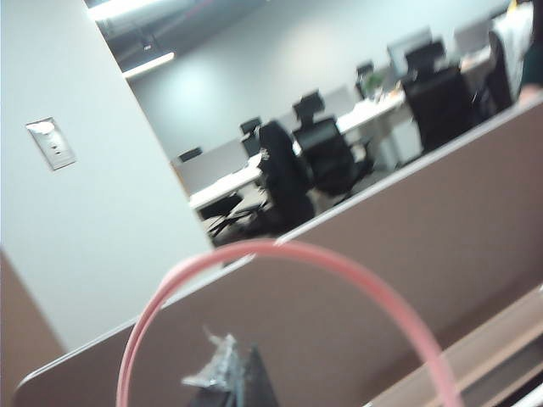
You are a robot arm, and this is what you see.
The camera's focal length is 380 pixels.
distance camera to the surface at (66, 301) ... 1.64 metres
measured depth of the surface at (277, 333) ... 0.58 metres
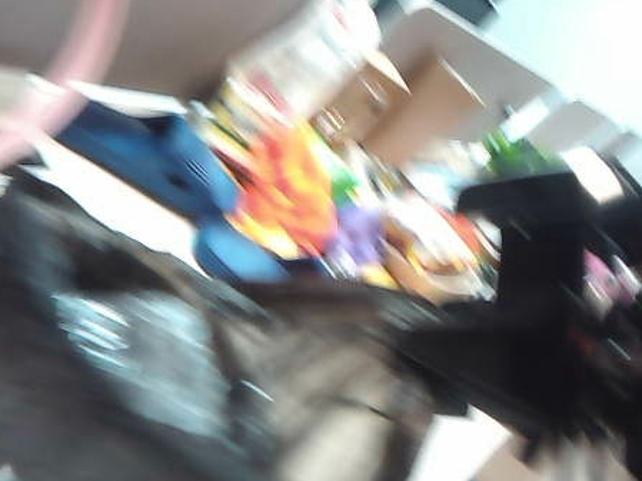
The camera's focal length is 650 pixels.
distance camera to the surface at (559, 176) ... 0.31 metres
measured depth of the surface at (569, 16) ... 4.26 metres
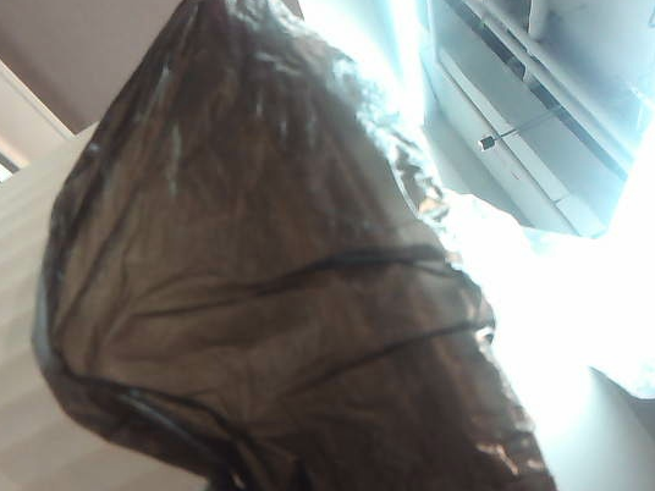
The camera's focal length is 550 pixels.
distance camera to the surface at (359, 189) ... 0.11 metres
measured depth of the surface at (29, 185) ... 0.17 metres
